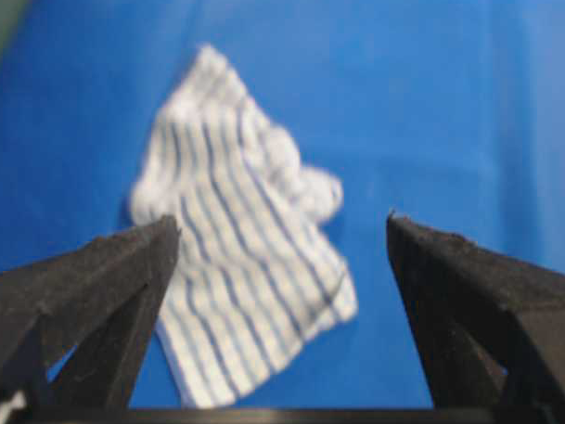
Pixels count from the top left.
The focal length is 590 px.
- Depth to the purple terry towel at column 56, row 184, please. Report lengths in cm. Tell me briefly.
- I can't tell, because I don't see any purple terry towel.
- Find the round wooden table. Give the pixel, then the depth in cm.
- I can't see the round wooden table here.
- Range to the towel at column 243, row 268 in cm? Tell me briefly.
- The z-distance from the camera to the towel at column 243, row 268 is 39.8 centimetres.
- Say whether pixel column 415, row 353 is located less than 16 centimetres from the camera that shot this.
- No.
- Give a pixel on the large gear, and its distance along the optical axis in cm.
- I don't see the large gear anywhere in the frame.
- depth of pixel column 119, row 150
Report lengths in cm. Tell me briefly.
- The range from the camera to pixel column 119, row 150 is 46.5 centimetres.
